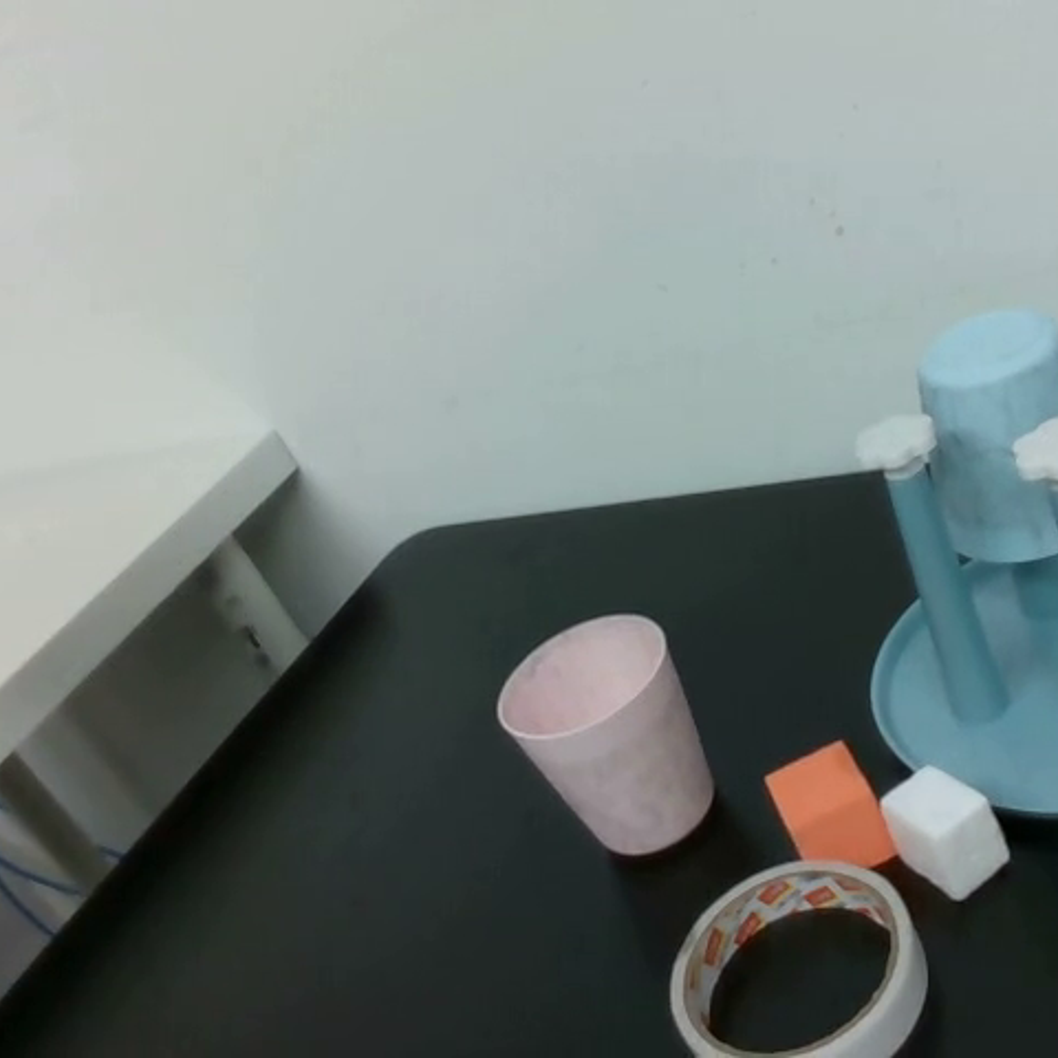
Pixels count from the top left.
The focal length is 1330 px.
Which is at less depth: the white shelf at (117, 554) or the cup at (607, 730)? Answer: Of the white shelf at (117, 554) and the cup at (607, 730), nearest the camera position is the cup.
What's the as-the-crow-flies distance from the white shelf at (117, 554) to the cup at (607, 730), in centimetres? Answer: The distance separating the white shelf at (117, 554) and the cup at (607, 730) is roughly 53.4 centimetres.
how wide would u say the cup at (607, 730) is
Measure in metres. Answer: The width of the cup at (607, 730) is 0.065 metres.
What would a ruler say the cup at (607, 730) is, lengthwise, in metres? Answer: The actual length of the cup at (607, 730) is close to 0.099 metres.
